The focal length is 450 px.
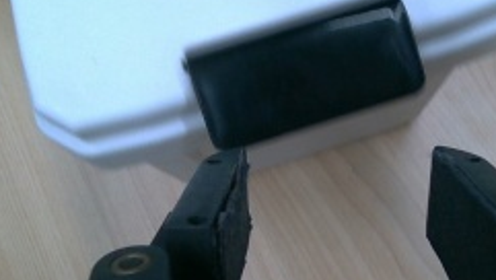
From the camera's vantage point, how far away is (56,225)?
292 millimetres

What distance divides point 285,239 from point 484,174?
0.193 m

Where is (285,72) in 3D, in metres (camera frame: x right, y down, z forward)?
(0.011, -0.020, 0.134)

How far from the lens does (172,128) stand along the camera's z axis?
15.6cm

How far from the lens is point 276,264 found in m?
0.263

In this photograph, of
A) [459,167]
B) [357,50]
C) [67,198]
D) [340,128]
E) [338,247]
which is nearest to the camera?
[459,167]

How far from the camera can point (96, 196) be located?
29.3 centimetres

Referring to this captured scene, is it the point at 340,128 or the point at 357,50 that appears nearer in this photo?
the point at 357,50

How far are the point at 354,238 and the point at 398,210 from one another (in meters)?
0.031

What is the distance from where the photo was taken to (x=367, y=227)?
0.853ft

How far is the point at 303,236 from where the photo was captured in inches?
10.43

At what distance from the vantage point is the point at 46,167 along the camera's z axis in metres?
0.304

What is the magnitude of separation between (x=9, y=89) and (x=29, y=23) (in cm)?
18.5

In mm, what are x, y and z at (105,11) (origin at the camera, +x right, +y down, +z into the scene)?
(-47, -43, 157)

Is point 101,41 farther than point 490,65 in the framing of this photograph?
No

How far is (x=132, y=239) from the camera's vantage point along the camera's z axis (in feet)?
0.922

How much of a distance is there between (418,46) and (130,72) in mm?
95
